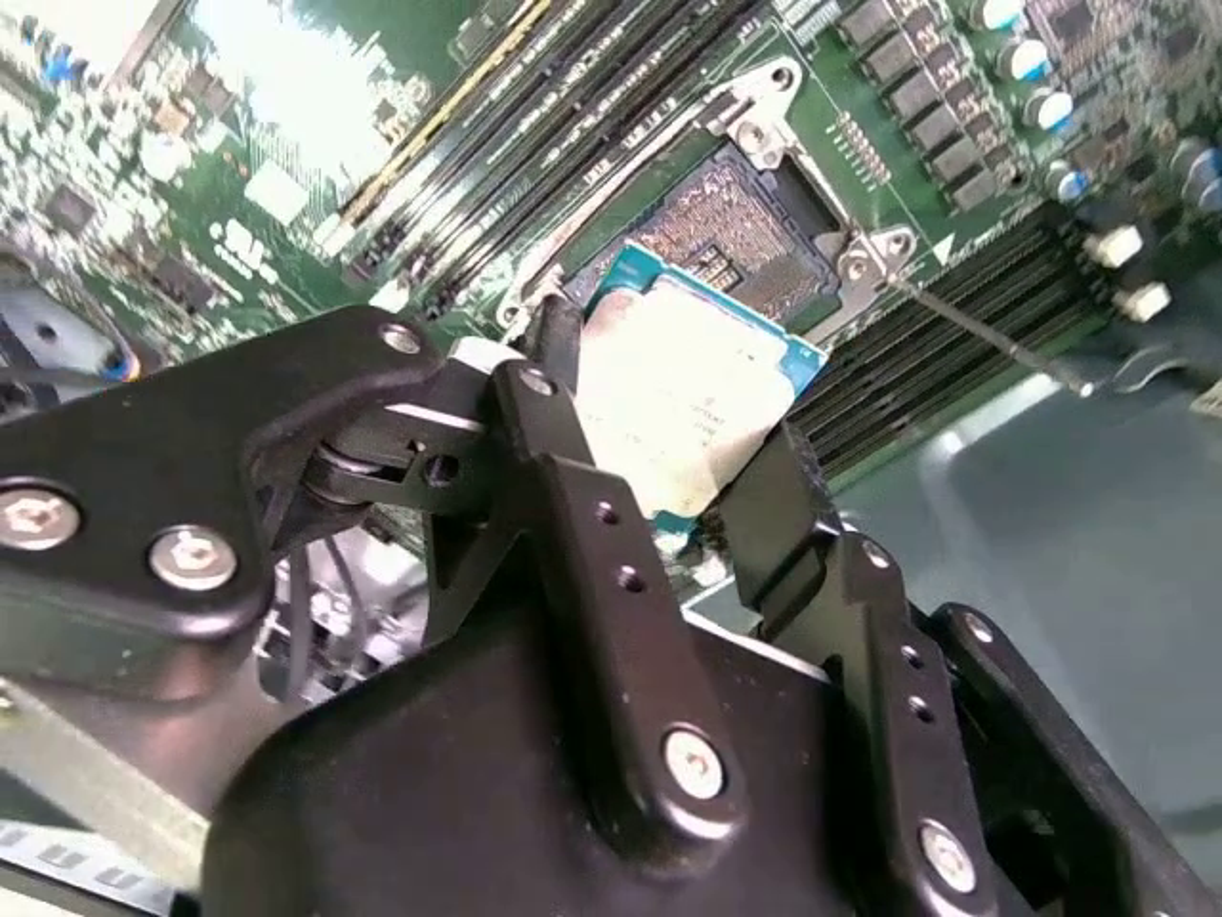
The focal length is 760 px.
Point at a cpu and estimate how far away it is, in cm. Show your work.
Location: (692, 394)
Endpoints: (589, 316), (754, 449)
Span in pixels = sqrt((754 - 589)**2 + (449 - 316)**2) = 212 px
Actual span ~ 4.4 cm
Depth = focal length * actual span / span in pixels = 760 * 4.4 / 212 = 15.8 cm
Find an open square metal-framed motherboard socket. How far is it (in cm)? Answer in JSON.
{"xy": [755, 220], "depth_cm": 19.9}
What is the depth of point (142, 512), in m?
0.06
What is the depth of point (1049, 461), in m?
0.21
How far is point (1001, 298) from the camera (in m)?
0.21
